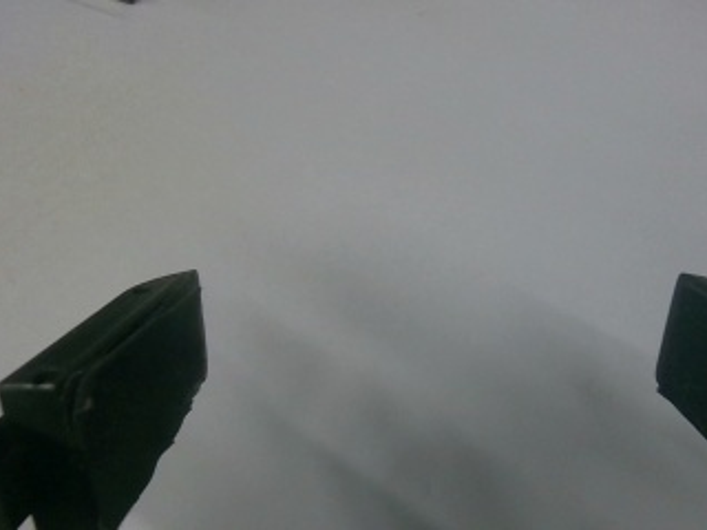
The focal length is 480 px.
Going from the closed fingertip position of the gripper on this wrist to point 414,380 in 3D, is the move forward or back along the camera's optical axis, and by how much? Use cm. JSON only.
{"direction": "forward", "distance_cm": 3.2}

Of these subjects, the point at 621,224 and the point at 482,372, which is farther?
the point at 621,224

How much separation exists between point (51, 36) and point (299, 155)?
16.9 centimetres

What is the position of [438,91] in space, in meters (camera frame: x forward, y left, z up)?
(0.222, -0.040, 0.081)

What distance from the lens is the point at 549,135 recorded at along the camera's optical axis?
0.660 ft

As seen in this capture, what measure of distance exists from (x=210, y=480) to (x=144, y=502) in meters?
0.017

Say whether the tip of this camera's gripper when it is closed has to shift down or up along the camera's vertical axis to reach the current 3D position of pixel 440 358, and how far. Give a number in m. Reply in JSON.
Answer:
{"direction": "down", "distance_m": 0.021}

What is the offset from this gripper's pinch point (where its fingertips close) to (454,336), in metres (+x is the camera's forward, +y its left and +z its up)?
(0.040, -0.017, -0.014)

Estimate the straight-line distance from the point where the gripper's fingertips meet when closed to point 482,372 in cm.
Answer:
4.7

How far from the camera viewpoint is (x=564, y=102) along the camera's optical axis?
0.213 meters

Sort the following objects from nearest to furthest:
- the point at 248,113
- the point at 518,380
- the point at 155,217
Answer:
the point at 518,380
the point at 155,217
the point at 248,113

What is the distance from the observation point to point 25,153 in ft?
0.690

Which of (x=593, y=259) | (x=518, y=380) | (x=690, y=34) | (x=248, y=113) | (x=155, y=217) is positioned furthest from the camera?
(x=690, y=34)

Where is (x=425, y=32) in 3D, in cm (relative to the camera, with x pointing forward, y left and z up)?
(25.1, -3.8, 12.3)

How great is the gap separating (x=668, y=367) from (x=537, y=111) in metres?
0.157

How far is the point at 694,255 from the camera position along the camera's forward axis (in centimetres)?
16.3

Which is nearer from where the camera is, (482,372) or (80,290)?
(482,372)

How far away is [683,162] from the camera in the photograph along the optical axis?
0.189 m

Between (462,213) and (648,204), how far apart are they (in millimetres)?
72

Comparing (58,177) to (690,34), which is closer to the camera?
(58,177)

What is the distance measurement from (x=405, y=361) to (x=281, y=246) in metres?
0.062

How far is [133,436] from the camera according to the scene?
0.069m

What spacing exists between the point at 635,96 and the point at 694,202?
0.215 ft

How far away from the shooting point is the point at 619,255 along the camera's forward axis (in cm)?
16.5

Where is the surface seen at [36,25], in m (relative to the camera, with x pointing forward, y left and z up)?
(0.270, 0.172, 0.131)

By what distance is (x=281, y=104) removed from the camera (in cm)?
22.2

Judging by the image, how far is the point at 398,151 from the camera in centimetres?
20.0
